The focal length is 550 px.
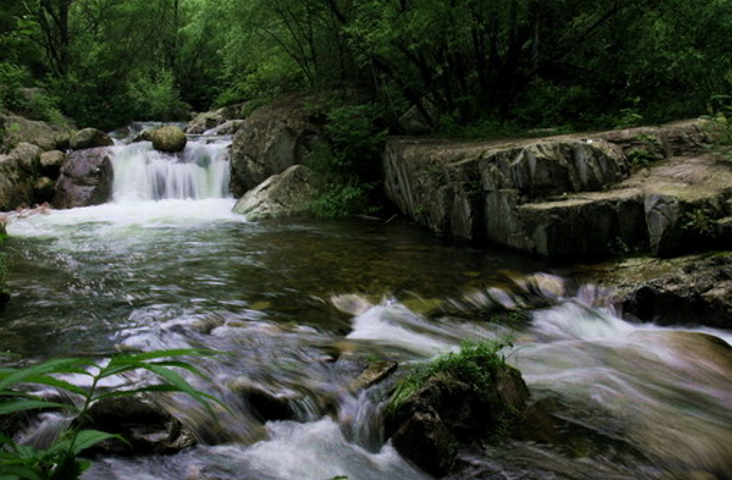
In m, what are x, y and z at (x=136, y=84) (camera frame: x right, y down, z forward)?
(-9.49, -6.46, 22.68)

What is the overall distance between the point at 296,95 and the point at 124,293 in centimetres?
1096

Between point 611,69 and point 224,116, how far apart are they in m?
14.8

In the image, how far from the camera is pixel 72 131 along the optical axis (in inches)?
677

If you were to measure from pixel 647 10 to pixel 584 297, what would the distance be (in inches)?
285

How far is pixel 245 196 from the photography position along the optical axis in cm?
1352

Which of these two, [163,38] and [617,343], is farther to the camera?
[163,38]

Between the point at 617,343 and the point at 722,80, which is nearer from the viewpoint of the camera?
the point at 617,343

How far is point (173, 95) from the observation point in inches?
891

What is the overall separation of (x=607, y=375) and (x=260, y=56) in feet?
52.0

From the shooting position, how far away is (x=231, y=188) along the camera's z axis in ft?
50.4

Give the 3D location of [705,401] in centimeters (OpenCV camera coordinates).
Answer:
(276, 131, 440)

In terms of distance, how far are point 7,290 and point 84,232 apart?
5.07 meters

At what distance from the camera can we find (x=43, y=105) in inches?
700

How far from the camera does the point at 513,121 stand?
11478 millimetres

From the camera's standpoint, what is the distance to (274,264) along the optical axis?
26.0ft

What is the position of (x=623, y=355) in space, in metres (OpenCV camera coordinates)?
(2.44, 1.09, 5.13)

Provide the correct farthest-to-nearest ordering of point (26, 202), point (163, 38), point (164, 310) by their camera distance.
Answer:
point (163, 38) → point (26, 202) → point (164, 310)

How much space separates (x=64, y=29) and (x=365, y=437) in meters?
23.2

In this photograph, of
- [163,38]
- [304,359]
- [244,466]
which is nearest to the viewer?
[244,466]

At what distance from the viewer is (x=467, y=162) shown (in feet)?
29.9

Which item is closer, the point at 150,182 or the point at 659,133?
the point at 659,133

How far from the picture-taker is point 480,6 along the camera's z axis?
34.9 feet
